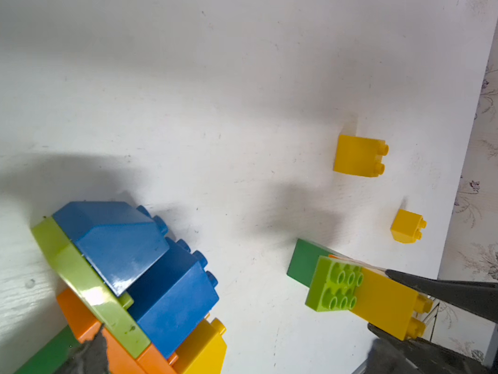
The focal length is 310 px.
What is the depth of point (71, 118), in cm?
13.3
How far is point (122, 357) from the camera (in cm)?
13.8
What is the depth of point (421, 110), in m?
0.407
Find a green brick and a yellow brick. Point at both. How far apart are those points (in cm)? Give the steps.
Green brick: at (302, 261), depth ≈ 26.7 cm
Yellow brick: at (385, 303), depth ≈ 22.2 cm
Offset in the image plane ≈ 5.2 cm
Depth offset = 26.7 − 22.2 = 4.5 cm
Total distance = √(offset in the image plane² + depth offset²) = √(5.2² + 4.5²) = 6.9 cm
